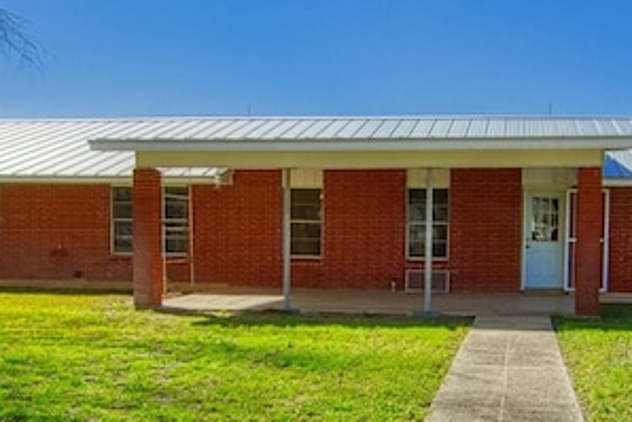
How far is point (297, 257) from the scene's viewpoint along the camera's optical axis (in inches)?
629

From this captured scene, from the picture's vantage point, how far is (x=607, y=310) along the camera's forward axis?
39.4 feet

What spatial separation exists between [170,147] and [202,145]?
59cm

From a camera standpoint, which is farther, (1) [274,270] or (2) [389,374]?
(1) [274,270]

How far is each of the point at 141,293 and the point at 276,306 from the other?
241 cm

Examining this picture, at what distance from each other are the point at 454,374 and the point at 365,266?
322 inches

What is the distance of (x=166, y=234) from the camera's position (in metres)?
16.6

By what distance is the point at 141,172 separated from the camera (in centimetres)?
1300

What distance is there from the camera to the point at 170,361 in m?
8.38

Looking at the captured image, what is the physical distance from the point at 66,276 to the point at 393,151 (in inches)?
368

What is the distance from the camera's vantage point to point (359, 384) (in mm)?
6891

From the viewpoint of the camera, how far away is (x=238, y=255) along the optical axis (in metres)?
16.4

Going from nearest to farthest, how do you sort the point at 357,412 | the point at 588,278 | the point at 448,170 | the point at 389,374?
the point at 357,412, the point at 389,374, the point at 588,278, the point at 448,170

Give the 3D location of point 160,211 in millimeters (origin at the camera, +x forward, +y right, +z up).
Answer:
(13057, -2696, -30)

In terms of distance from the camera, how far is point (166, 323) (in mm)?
11502

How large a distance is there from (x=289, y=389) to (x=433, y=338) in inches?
135

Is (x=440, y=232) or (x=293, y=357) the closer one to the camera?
(x=293, y=357)

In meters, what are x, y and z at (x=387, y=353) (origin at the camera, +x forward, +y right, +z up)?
(8.55, 0.88, -1.75)

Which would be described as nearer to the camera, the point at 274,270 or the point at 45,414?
the point at 45,414

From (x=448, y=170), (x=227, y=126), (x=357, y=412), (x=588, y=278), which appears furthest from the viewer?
(x=227, y=126)

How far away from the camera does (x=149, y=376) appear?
24.8ft

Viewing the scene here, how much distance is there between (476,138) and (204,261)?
798 cm

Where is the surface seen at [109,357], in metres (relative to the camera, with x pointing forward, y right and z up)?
(8.61, -2.38, -1.74)
